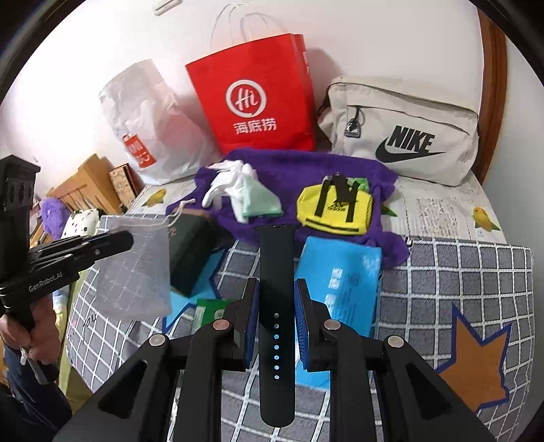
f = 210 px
**Question:** For this image, determine the depth of the blue tissue pack. (Unit: centimeters)
**Answer:** 19.1

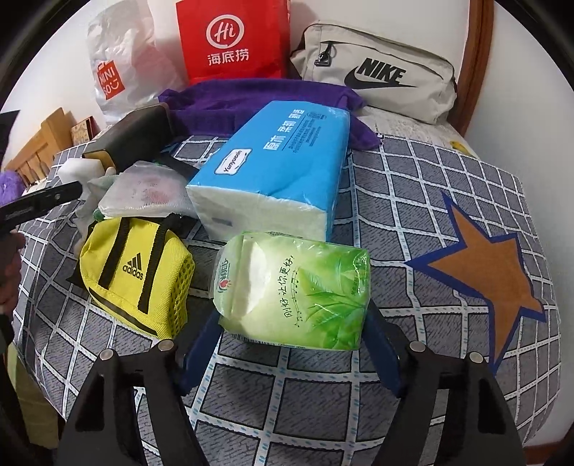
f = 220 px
**Question:** For this image, determine the depth of the grey Nike pouch. (Unit: centimeters)
**Answer:** 29.7

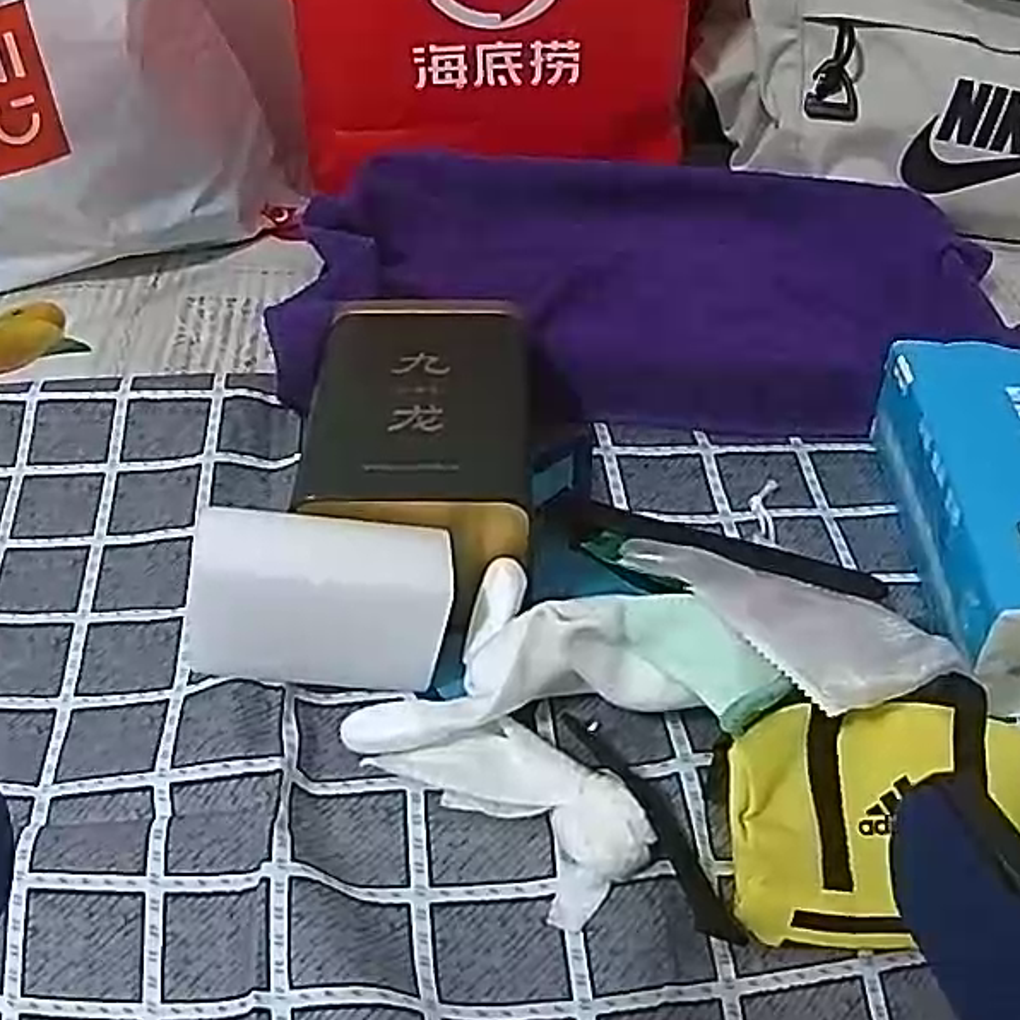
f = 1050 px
**Question:** For this image, determine the depth of the white block. (Unit: centimeters)
**Answer:** 32.2

